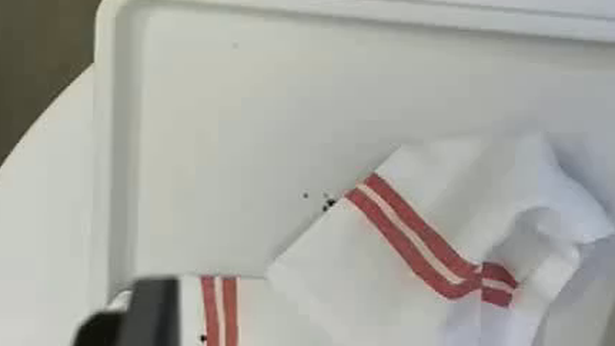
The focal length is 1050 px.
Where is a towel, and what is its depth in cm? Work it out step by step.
Pixel: (425, 273)
Endpoints: (372, 174), (533, 342)
Size in pixels = sqrt((533 - 372)^2 + (342 - 174)^2) = 233 px
Real size ≈ 13.6 cm
Distance from the camera = focal length * real size / size in pixels = 1050 * 13.6 / 233 = 61.3 cm
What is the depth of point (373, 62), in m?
0.621
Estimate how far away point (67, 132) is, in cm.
68.1
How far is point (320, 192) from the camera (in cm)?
65.1
